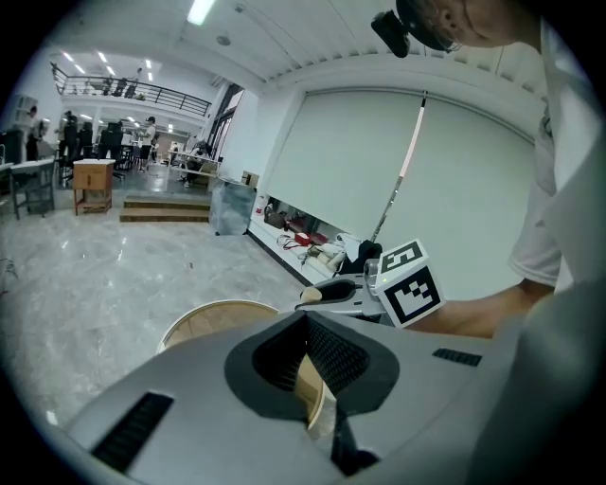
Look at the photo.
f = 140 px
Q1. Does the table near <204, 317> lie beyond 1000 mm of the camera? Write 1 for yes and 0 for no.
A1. 0

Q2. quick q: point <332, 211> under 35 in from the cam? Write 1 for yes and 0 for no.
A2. 0

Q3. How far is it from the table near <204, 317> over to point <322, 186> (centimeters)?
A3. Roughly 168.5 cm

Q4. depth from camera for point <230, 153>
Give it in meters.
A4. Roughly 2.662 m

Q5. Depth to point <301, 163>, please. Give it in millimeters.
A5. Roughly 1823 mm

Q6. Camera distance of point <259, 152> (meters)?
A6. Roughly 2.071 m

